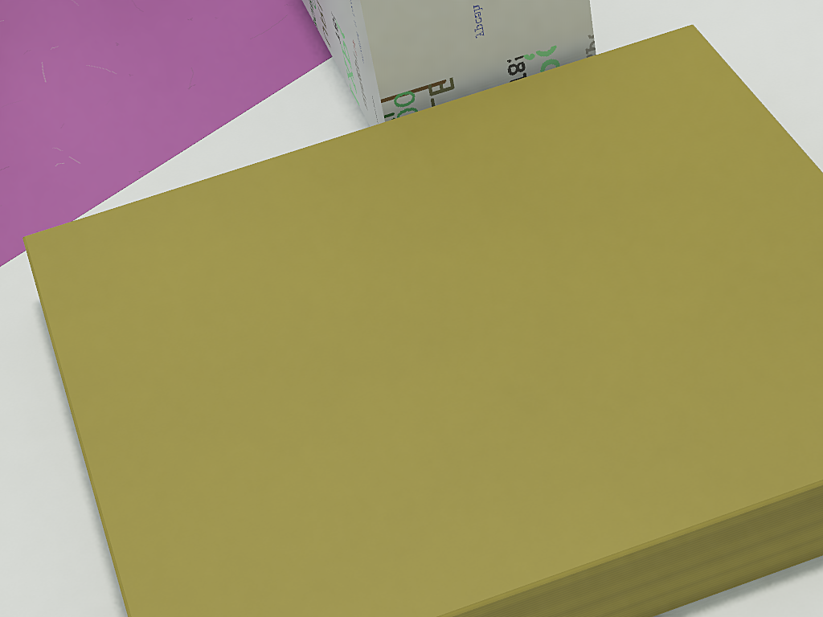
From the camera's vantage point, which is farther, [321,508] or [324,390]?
[324,390]

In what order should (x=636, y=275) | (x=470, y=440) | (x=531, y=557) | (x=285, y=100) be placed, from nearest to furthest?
(x=531, y=557)
(x=470, y=440)
(x=636, y=275)
(x=285, y=100)

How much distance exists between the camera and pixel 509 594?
43.3 centimetres

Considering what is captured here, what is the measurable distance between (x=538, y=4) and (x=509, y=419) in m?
0.155

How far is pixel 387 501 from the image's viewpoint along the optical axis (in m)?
0.459

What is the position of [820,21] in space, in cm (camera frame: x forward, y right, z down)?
(62.5, 12.9, -9.0)

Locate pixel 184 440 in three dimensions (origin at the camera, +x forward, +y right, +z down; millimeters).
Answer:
(486, -56, 32)

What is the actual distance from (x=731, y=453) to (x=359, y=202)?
0.144 meters

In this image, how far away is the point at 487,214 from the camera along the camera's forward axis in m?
0.536

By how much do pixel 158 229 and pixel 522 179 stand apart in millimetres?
102

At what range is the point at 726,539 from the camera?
17.46 inches

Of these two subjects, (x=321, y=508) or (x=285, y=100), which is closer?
(x=321, y=508)

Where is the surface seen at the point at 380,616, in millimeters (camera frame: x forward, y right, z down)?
(433, -7, 67)

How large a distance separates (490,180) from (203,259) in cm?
8.2

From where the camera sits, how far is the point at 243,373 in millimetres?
502

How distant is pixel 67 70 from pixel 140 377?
20.0cm

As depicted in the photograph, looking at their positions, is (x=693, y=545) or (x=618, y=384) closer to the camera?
(x=693, y=545)

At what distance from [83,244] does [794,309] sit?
198 mm

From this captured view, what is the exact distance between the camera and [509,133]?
22.17 inches

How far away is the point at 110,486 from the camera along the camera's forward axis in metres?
0.478

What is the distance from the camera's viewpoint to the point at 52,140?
643mm

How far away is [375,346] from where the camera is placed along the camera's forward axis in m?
0.502

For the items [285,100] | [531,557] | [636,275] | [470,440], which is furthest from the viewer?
[285,100]
